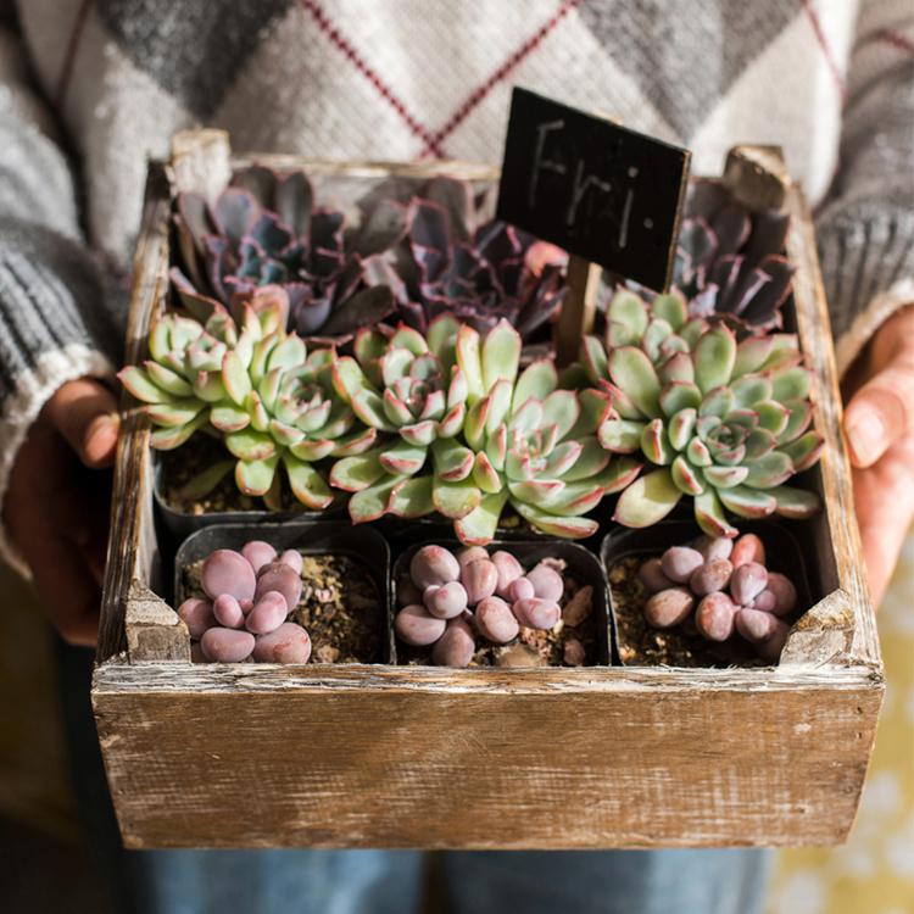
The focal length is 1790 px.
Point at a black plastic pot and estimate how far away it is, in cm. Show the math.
Pixel: (530, 558)
Edges: (399, 556), (606, 588)
Apparent span = sqrt((606 - 399)^2 + (588 - 556)^2) = 209 px
Real span: about 7.0 cm
Distance = focal length * real span / apparent span = 1790 * 7.0 / 209 = 60.0 cm
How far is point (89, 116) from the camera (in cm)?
78.2
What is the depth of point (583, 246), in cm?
61.5
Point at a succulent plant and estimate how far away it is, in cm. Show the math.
Pixel: (499, 450)
Edges: (335, 484), (606, 413)
Apparent span = sqrt((606 - 335)^2 + (484 - 413)^2) = 280 px
Real span: about 9.3 cm
Distance = focal length * real span / apparent span = 1790 * 9.3 / 280 = 59.5 cm
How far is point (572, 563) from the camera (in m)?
0.603
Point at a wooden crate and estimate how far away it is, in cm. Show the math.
Pixel: (483, 717)
Edges: (99, 656), (879, 698)
Apparent span = sqrt((879 - 99)^2 + (698 - 656)^2) = 781 px
Real span: about 24.6 cm
Distance = focal length * real span / apparent span = 1790 * 24.6 / 781 = 56.4 cm
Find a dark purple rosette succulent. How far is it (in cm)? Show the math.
Pixel: (457, 261)
Edges: (362, 224), (562, 297)
Apparent span = sqrt((562 - 362)^2 + (297 - 224)^2) = 213 px
Real span: about 7.9 cm
Distance = focal length * real span / apparent span = 1790 * 7.9 / 213 = 66.4 cm
